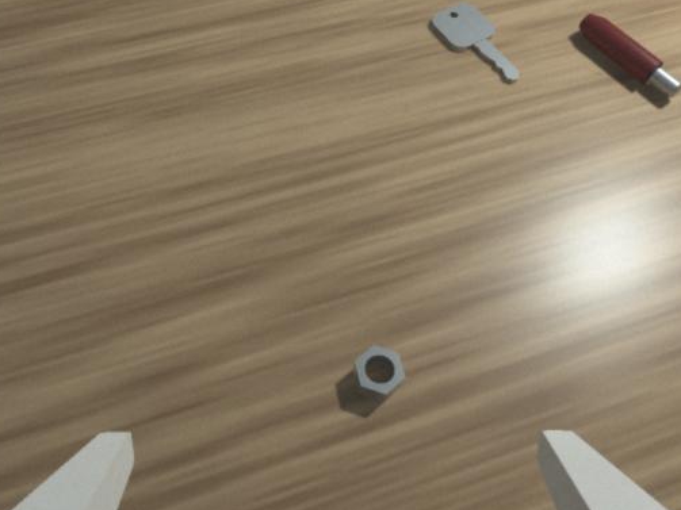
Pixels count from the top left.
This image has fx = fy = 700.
* **spatial distance the nut at pixel (385,360) to pixel (92,241):** 4.8 in
* **closer to viewer the nut at pixel (385,360) vs the key at pixel (471,35):** The nut
* **distance from the key at pixel (471,35) to the plug at pixel (628,54):** 2.8 in
